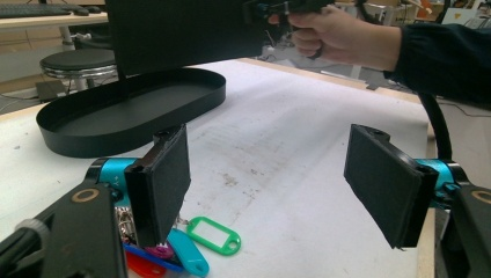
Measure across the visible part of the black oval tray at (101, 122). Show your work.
Real span ≈ 25.6 cm
Edge pixels: (45, 137), (225, 87)
Span in the image = √((225 - 45)² + (137 - 87)²) = 187 px
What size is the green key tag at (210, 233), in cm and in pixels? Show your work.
Real span ≈ 4.7 cm
Edge pixels: (189, 223), (239, 248)
Span in the image = √((239 - 189)² + (248 - 223)²) = 56 px
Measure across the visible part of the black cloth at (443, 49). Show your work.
Real span ≈ 9.6 cm
Edge pixels: (436, 94), (447, 24)
Span in the image = √((447 - 436)² + (94 - 24)²) = 71 px
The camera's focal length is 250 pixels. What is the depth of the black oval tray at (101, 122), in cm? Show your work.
Depth = focal length × real span / span in the image = 250 × 25.6 / 187 = 34.2 cm
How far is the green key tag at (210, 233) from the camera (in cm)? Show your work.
Depth = focal length × real span / span in the image = 250 × 4.7 / 56 = 21.0 cm
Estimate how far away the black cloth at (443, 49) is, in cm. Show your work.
Depth = focal length × real span / span in the image = 250 × 9.6 / 71 = 33.8 cm
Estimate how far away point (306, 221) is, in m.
0.225
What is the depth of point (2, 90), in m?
1.900
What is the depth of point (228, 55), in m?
0.330
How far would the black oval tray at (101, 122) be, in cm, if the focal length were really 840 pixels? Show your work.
Depth = focal length × real span / span in the image = 840 × 25.6 / 187 = 115.0 cm
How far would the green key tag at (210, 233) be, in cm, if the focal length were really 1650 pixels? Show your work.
Depth = focal length × real span / span in the image = 1650 × 4.7 / 56 = 138.5 cm
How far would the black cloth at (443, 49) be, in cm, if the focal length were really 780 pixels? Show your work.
Depth = focal length × real span / span in the image = 780 × 9.6 / 71 = 105.5 cm
